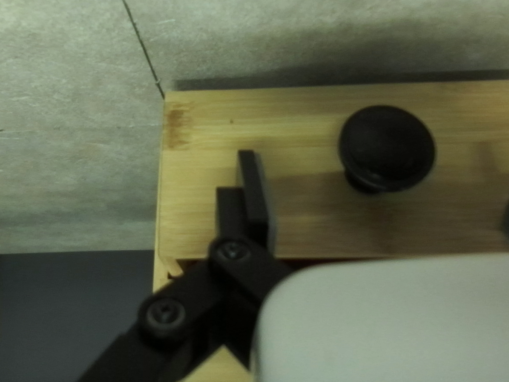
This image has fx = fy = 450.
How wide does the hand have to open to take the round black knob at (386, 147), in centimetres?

about 3.2 cm

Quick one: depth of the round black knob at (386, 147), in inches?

about 6.3 in

